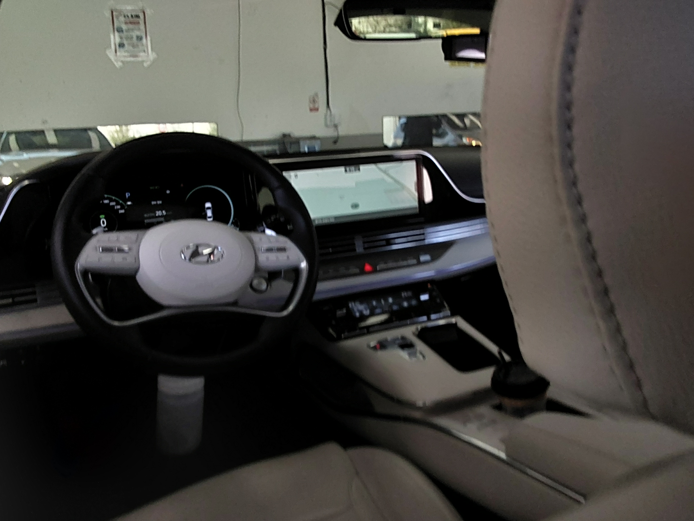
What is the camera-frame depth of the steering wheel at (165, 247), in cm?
83.7
